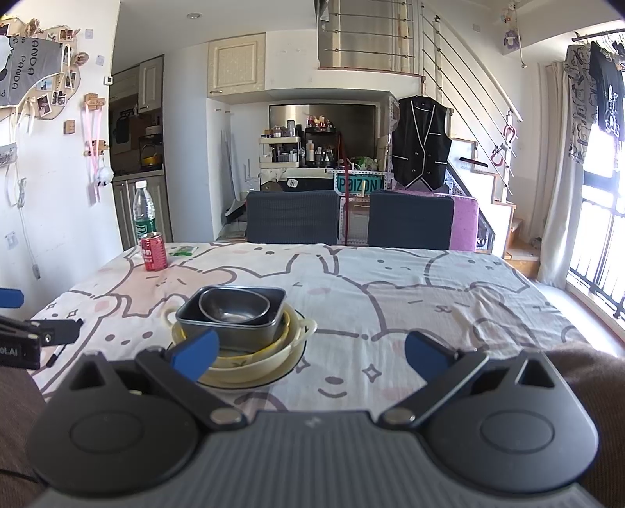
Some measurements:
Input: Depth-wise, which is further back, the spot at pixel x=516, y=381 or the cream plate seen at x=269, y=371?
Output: It's the cream plate seen at x=269, y=371.
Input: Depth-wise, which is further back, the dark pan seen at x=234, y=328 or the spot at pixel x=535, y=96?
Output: It's the spot at pixel x=535, y=96.
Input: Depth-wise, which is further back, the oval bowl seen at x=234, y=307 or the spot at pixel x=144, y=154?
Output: It's the spot at pixel x=144, y=154.
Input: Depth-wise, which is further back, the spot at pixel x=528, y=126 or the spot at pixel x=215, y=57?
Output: It's the spot at pixel x=528, y=126.
